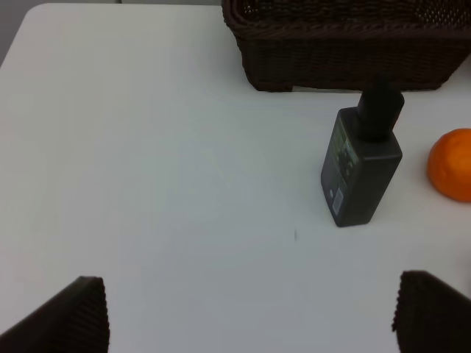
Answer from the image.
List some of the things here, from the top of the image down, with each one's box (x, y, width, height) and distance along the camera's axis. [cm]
dark brown wicker basket: [223, 0, 248, 91], 47.0 cm
black rectangular bottle: [321, 83, 83, 144], 35.8 cm
orange fruit: [428, 129, 43, 73], 43.8 cm

